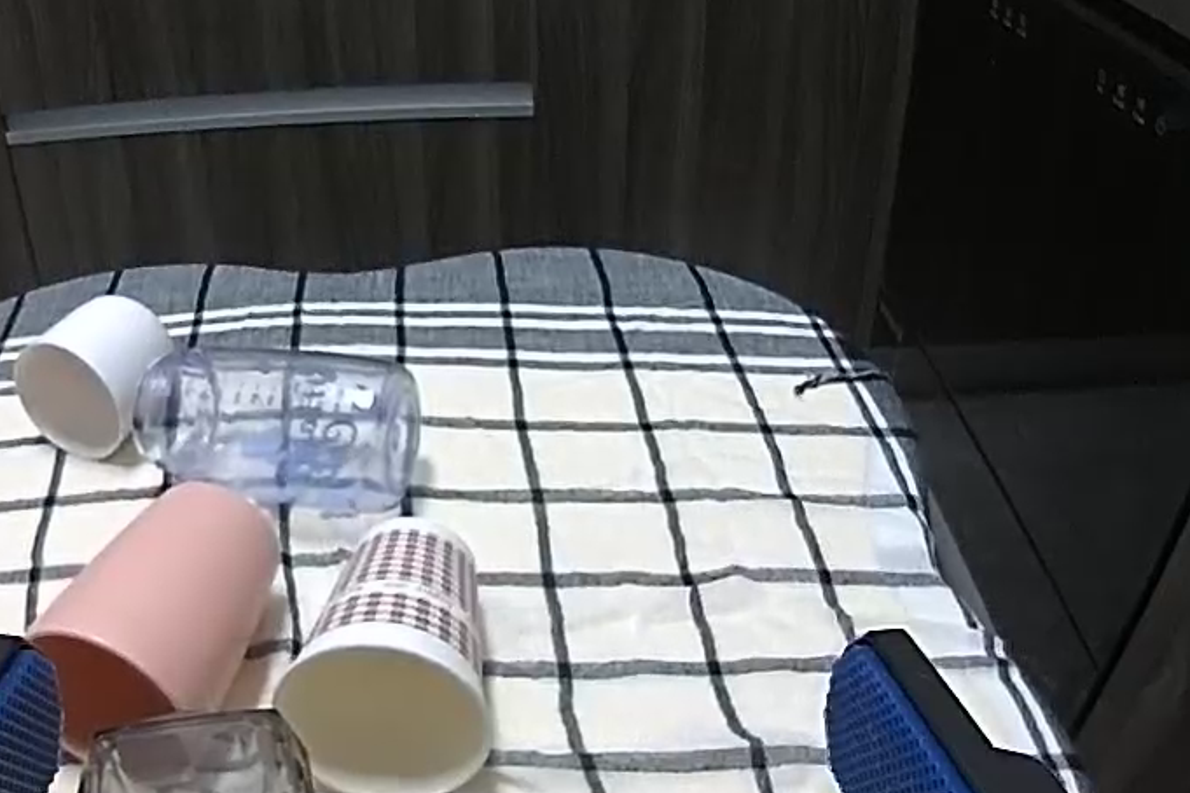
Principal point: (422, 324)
I need the 3D location of the dishwasher in the camera's coordinate frame (x right, y down, z forward). What is it in m? Answer: 0.470, -0.168, 0.640
